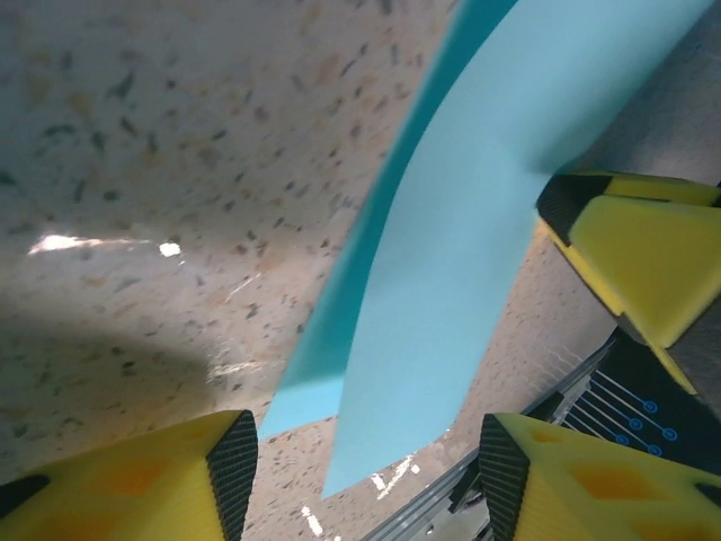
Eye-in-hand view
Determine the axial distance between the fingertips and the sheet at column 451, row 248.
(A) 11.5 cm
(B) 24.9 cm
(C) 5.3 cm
C

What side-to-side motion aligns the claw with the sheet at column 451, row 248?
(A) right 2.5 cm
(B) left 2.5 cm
A

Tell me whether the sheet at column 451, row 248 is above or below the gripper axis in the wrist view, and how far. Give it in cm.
Up 1.9 cm.

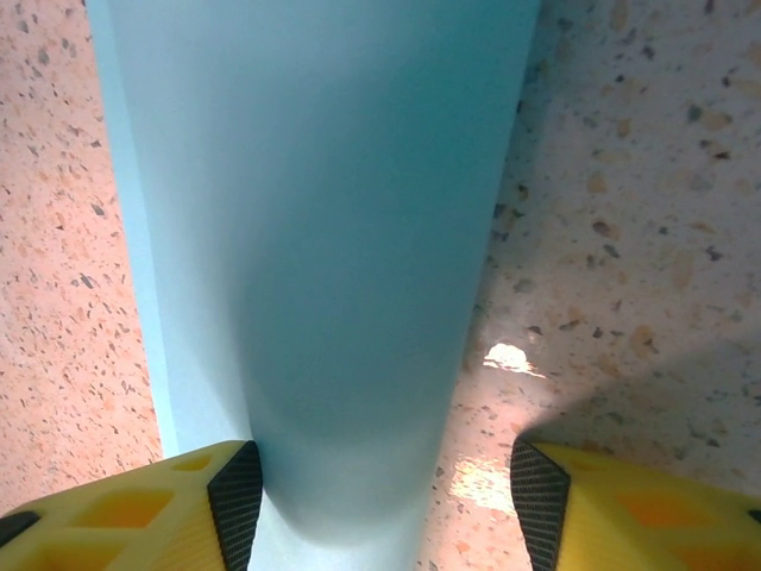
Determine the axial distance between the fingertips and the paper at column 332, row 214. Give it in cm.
1.4 cm.

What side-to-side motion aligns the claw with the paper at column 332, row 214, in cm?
Left 1.1 cm.

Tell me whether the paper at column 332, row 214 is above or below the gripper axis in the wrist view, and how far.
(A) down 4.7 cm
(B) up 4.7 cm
B

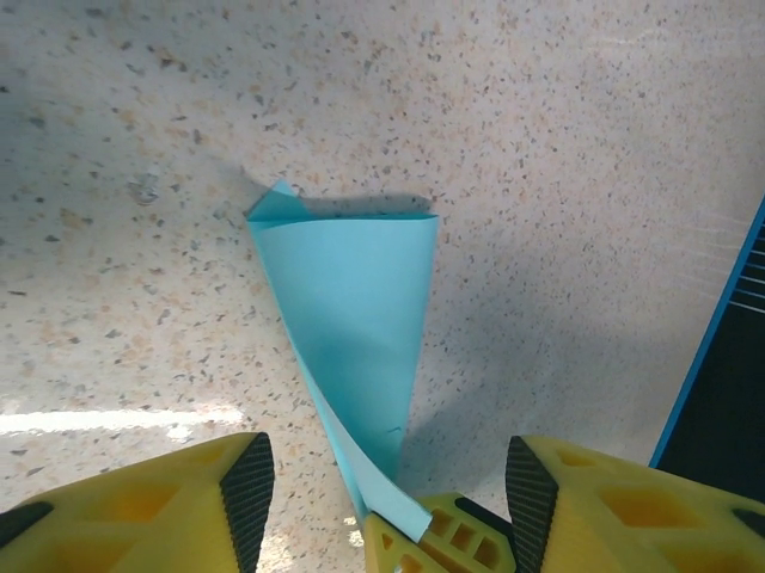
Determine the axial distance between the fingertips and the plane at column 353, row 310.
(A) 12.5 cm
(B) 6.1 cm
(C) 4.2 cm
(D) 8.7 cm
D

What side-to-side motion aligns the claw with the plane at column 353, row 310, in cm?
Left 1.4 cm.

